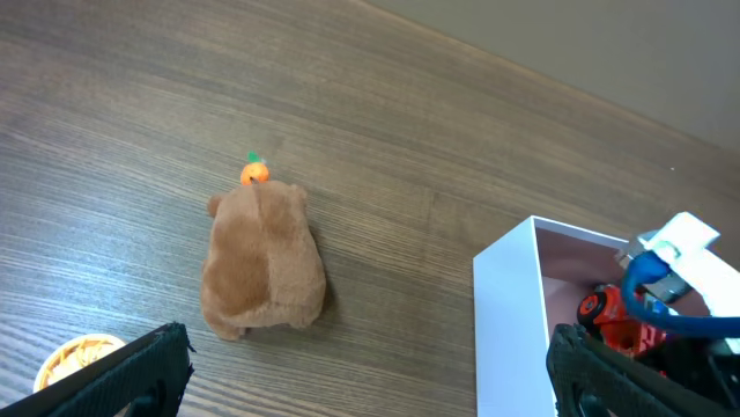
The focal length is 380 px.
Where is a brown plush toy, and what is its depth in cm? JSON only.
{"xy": [263, 287], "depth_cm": 22.1}
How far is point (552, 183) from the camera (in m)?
0.448
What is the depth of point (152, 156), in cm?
32.5
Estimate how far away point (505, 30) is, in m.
0.518
